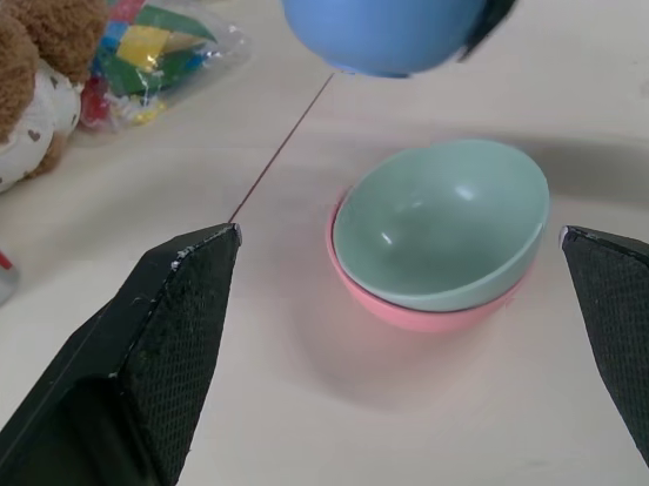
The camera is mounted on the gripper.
Q1. If the robot shifts sideways to the camera's left, does it go toward or away from the pink bowl at (429, 322)?
A1. away from

Q2. Which way must the camera pan, left or right, for the green bowl at (440, 228) to arrive at the middle of the frame?
A2. right

